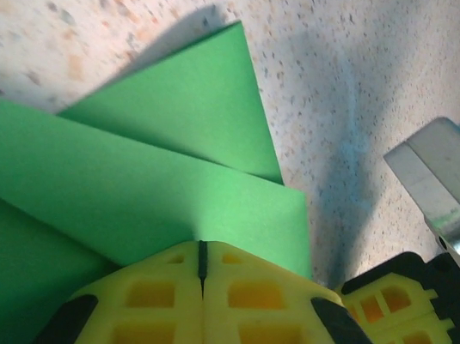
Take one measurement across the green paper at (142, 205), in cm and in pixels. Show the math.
Actual span ~ 2.7 cm
Edge pixels: (125, 264), (160, 148)
Span in pixels = sqrt((160 - 125)**2 + (264 - 148)**2) = 121 px
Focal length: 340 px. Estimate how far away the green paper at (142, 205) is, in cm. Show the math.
Distance from the camera = focal length * actual span / span in pixels = 340 * 2.7 / 121 = 7.6 cm
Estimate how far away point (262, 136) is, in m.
0.11
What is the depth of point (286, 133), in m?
0.13
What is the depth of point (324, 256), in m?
0.16
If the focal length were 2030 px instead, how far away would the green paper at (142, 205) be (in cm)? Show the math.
Distance from the camera = focal length * actual span / span in pixels = 2030 * 2.7 / 121 = 45.3 cm
